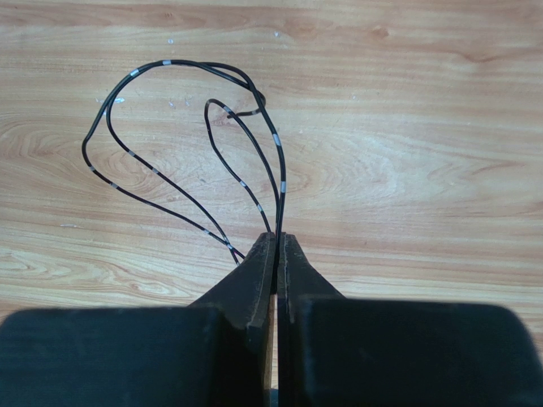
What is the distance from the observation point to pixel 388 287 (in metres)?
0.254

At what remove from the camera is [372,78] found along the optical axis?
0.743 feet

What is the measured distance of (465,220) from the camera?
23.8 cm

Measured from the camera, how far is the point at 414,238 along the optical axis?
24.5 centimetres

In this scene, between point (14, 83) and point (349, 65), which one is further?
point (14, 83)

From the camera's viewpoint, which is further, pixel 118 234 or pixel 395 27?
pixel 118 234

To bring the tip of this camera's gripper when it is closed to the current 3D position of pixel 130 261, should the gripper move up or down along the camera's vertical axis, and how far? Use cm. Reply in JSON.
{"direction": "down", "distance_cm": 2.7}

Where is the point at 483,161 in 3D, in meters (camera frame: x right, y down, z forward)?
(0.135, -0.026, 0.229)

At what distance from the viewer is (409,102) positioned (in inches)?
8.93

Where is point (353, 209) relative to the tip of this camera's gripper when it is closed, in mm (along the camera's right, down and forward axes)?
(55, -13, 96)

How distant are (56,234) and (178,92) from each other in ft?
0.473

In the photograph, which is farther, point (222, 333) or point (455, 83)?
point (455, 83)

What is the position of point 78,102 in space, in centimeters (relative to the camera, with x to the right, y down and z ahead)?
(-13.4, -7.0, 25.2)

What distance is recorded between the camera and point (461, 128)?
22.6 centimetres

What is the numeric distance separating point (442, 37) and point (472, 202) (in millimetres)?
105

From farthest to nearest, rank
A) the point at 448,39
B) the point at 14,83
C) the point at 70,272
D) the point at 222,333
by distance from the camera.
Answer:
the point at 70,272, the point at 14,83, the point at 448,39, the point at 222,333

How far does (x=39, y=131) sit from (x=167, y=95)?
100 millimetres

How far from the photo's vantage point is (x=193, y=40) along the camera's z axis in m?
0.234

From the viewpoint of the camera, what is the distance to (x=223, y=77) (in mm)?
237

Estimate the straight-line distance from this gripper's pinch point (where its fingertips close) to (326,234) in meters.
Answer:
0.108

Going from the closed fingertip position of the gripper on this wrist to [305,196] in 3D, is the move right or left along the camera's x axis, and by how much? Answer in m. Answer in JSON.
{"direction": "right", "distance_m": 0.022}

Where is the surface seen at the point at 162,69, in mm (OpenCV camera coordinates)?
(-72, -89, 241)

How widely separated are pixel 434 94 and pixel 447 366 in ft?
0.745

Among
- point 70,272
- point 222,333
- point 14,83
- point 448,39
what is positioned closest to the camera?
point 222,333

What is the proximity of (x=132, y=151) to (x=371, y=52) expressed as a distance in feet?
0.565

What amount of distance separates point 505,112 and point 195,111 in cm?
19.6

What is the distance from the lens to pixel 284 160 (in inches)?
9.60
